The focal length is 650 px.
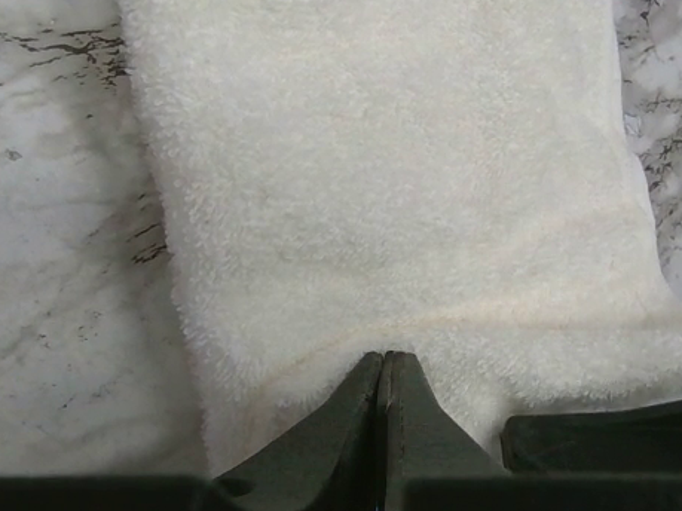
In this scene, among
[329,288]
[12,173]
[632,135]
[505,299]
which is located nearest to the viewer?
[12,173]

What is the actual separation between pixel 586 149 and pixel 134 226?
0.416 feet

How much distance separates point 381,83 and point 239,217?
4.8 centimetres

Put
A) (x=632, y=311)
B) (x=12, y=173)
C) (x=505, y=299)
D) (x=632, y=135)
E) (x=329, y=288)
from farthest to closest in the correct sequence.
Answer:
(x=632, y=135) → (x=632, y=311) → (x=505, y=299) → (x=329, y=288) → (x=12, y=173)

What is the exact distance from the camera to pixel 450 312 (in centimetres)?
15.7

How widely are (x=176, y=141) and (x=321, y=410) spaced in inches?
2.42

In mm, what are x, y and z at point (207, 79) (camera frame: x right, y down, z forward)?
(-26, -35, 134)

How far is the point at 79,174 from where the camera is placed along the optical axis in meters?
0.128

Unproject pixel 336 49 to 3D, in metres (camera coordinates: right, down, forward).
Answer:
(0.000, -0.047, 0.150)

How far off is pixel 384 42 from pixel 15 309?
0.320 feet

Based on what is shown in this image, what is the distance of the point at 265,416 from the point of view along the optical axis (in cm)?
13.2

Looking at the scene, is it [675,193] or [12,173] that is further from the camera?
[675,193]

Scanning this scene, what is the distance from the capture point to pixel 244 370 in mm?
133

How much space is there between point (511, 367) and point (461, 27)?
8.8cm

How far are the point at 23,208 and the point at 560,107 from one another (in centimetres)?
13.8

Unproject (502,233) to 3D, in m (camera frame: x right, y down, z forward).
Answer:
(0.043, -0.006, 0.167)

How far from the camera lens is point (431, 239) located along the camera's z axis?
0.510ft

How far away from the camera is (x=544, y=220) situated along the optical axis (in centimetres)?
17.5

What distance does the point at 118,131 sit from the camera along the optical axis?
5.18 inches

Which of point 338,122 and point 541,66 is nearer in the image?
point 338,122

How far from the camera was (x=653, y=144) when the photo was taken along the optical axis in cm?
23.1

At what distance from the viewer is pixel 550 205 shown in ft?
0.579

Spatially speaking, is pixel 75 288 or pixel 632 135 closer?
pixel 75 288
